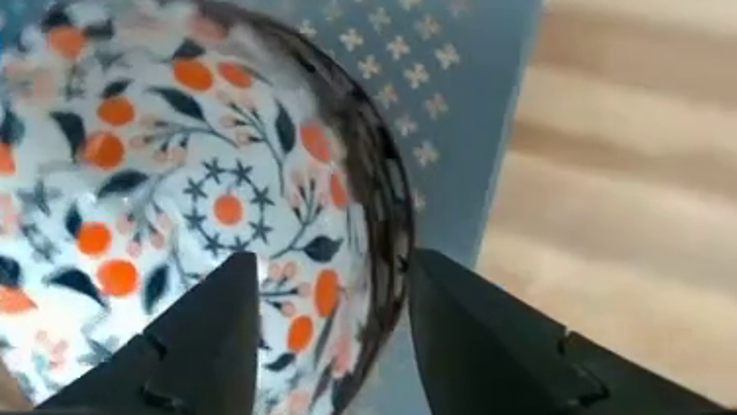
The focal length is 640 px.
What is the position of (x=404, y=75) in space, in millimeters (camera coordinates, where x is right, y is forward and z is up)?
(11, 209, 43)

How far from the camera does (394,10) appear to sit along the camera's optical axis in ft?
0.677

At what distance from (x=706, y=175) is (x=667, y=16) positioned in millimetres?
78

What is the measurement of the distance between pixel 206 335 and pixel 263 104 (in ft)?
0.326

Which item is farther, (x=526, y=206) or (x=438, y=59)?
(x=526, y=206)

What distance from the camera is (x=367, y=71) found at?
21.1 centimetres

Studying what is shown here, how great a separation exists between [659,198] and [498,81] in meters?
0.166

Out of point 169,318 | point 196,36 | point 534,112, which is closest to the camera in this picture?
point 169,318

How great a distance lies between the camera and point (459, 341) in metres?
0.085

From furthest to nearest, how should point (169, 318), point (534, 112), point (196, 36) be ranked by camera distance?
point (534, 112)
point (196, 36)
point (169, 318)

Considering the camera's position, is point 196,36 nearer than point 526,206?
Yes

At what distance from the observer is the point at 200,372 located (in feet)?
0.209

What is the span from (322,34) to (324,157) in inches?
2.64

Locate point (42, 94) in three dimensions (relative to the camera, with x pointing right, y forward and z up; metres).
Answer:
(-0.091, 0.166, 0.031)

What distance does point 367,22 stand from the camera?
20.9 cm

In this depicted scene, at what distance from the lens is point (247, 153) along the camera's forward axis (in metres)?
0.164

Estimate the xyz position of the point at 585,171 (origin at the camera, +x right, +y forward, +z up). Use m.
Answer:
(0.107, 0.335, 0.019)

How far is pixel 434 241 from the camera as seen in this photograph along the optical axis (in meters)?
0.216

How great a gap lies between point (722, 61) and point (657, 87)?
29 millimetres

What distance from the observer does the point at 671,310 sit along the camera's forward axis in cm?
33.9

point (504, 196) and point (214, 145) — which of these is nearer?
point (214, 145)

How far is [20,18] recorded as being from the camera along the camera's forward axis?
23.5cm

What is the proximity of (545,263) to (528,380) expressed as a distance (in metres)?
0.289
